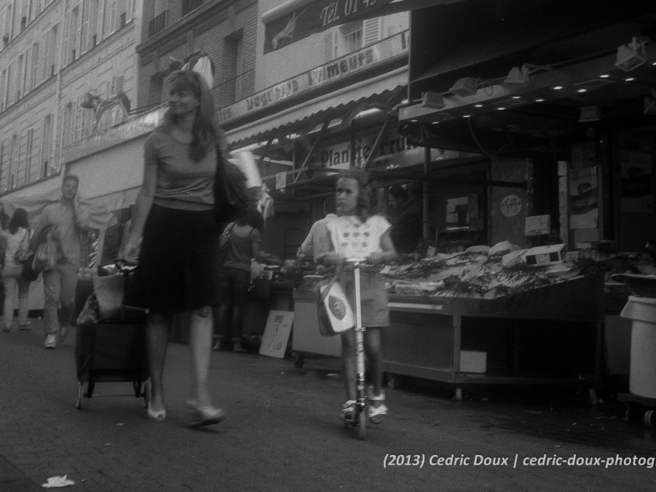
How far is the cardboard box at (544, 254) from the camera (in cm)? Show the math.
Endpoints: (524, 257), (562, 253)
Actual size ≈ 30.4 cm
Apparent size = √((562 − 524)² + (257 − 253)²) = 38 px
Focal length ≈ 1090 px
Distance = focal length × actual size / apparent size = 1090 × 30.4 / 38 = 872.0 cm
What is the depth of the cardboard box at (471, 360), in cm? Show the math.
Endpoints: (459, 362), (487, 362)
Actual size ≈ 21.2 cm
Apparent size = 487 − 459 = 28 px
Distance = focal length × actual size / apparent size = 1090 × 21.2 / 28 = 825.3 cm
